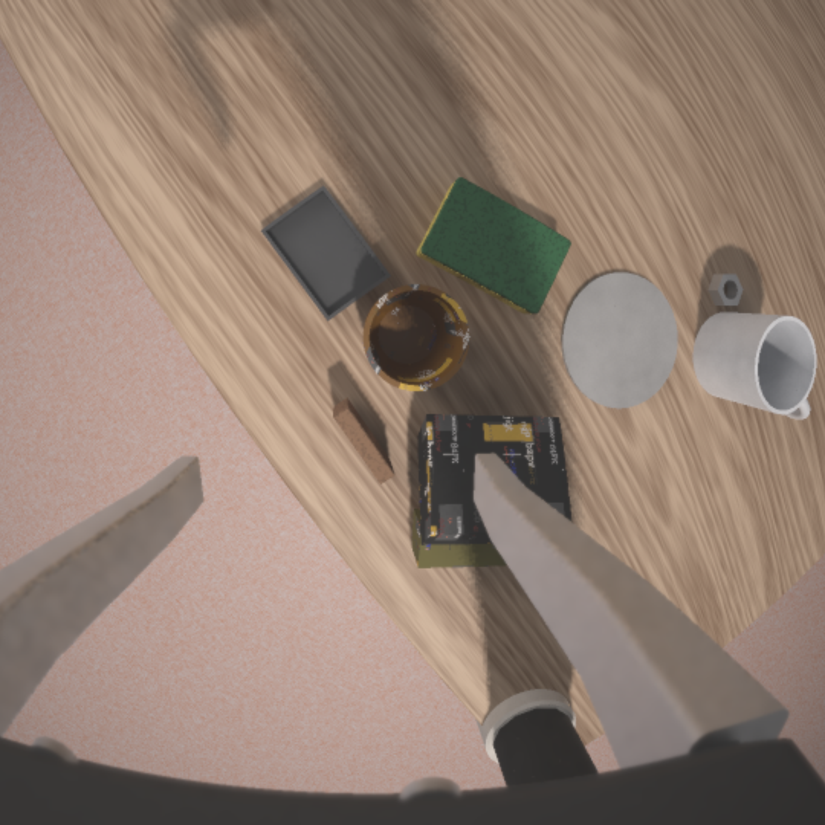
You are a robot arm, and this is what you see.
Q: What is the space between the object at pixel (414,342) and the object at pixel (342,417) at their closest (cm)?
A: 2.8 cm
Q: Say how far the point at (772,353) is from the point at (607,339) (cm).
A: 15.7 cm
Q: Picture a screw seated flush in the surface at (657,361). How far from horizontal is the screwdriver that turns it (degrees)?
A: 90 degrees
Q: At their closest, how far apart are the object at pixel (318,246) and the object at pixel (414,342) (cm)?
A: 1.2 cm
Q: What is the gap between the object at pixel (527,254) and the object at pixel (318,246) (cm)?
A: 2.4 cm
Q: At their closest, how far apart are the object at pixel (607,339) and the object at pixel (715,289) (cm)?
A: 4.5 cm
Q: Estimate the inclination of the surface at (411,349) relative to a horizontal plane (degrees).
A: 0 degrees
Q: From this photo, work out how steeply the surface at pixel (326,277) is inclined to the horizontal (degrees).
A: 0 degrees
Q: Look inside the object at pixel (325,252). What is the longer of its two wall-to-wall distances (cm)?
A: 7.2 cm
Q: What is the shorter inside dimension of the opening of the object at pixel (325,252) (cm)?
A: 4.7 cm
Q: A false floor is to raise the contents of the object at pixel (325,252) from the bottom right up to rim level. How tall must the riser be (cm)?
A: 0.8 cm
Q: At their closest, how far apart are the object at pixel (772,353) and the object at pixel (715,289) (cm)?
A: 0.6 cm
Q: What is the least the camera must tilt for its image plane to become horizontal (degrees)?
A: 13 degrees
